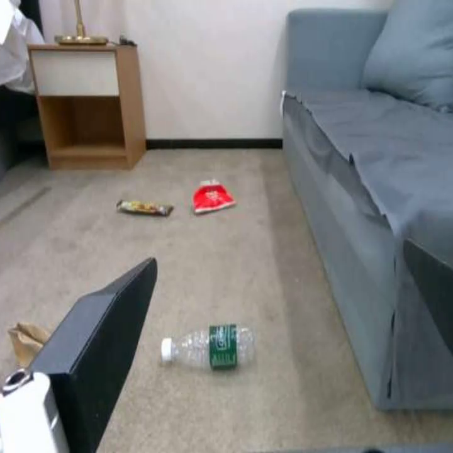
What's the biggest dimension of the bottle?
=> 183 millimetres
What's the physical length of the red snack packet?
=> 140 millimetres
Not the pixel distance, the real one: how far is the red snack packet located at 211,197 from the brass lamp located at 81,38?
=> 859 millimetres
